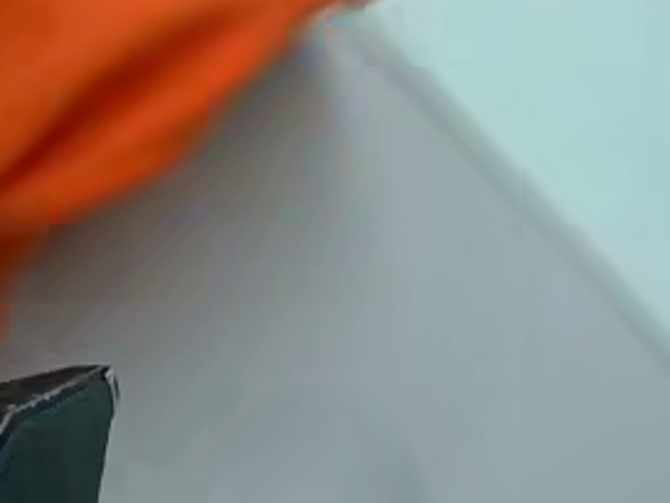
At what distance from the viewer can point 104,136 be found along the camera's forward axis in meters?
0.118

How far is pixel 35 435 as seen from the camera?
76 mm

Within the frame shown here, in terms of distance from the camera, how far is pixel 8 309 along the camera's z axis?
5.06 inches

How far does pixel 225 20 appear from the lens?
13.3 centimetres

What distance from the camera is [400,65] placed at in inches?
9.22

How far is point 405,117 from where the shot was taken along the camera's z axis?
0.221m

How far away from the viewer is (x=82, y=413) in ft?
0.292
